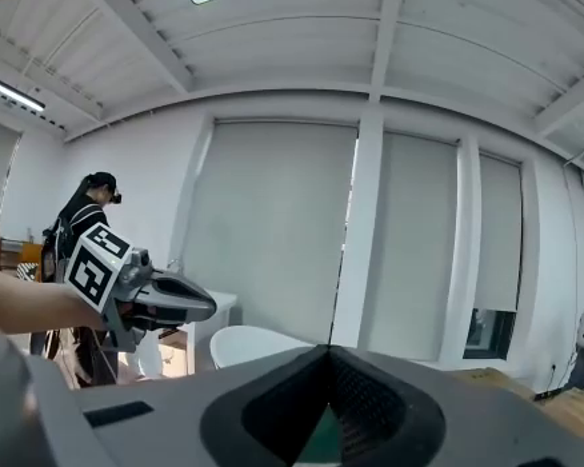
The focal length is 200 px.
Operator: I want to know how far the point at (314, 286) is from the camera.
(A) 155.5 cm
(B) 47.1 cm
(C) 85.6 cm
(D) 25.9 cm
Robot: (A) 155.5 cm
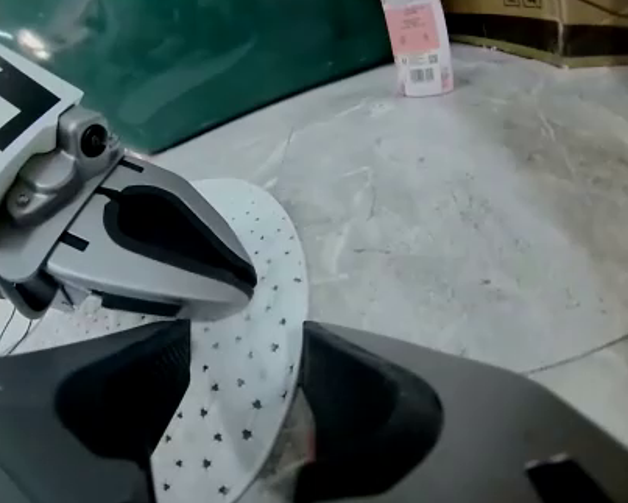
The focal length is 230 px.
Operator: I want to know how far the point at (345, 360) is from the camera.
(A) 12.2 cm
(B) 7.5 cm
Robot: (B) 7.5 cm
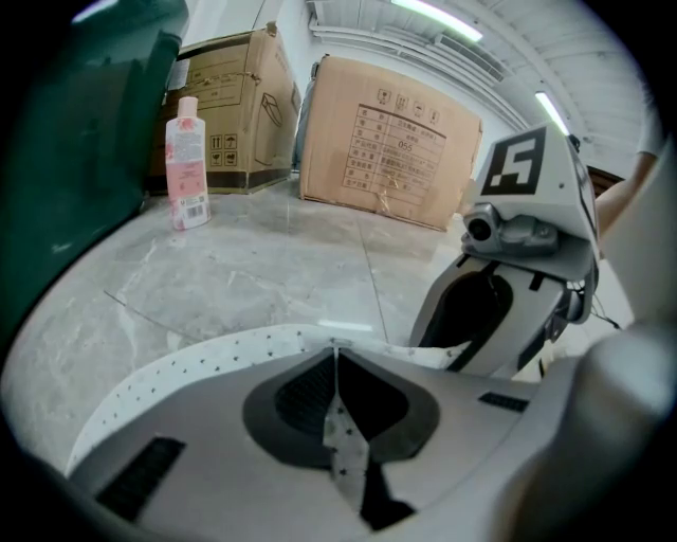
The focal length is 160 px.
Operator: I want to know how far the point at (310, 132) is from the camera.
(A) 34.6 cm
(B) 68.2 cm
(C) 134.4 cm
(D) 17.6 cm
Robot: (A) 34.6 cm
